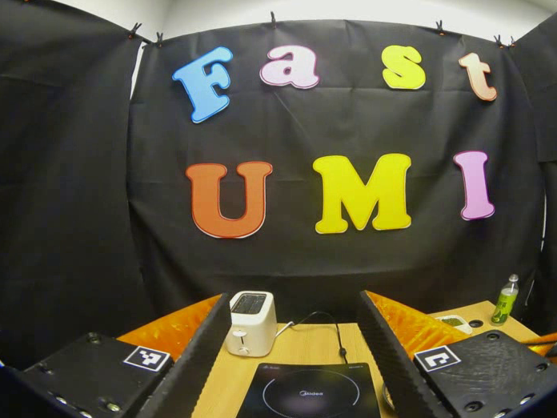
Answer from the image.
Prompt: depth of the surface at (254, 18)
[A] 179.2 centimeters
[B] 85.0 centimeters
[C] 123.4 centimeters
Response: [B]

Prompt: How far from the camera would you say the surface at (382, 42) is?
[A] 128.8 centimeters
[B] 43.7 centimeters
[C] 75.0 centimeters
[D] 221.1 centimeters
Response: [C]

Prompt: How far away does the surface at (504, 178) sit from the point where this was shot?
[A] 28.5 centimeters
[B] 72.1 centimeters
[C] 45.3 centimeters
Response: [B]

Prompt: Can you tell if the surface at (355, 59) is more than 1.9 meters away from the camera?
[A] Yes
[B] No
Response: [B]

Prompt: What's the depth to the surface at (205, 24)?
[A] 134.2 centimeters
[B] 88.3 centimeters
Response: [B]

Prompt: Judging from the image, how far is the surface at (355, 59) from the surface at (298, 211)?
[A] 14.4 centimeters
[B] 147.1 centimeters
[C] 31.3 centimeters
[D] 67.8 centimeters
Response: [D]

